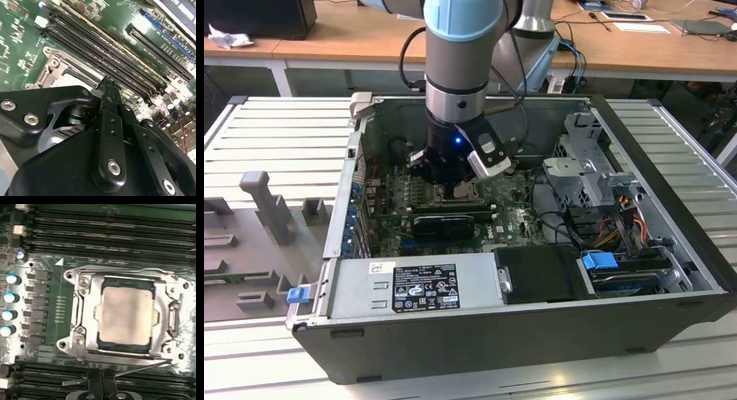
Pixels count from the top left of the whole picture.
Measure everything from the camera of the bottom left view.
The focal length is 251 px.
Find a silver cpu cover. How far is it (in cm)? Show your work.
Location: (84, 312)
Edges: (72, 310), (179, 320)
Size in pixels = sqrt((179 - 72)**2 + (320 - 310)**2) = 107 px
Actual size ~ 8.4 cm
Distance from the camera = focal length * actual size / size in pixels = 251 * 8.4 / 107 = 19.7 cm
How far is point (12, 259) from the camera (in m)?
0.20
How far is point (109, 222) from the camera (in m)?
0.20
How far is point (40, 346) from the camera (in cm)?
19.9
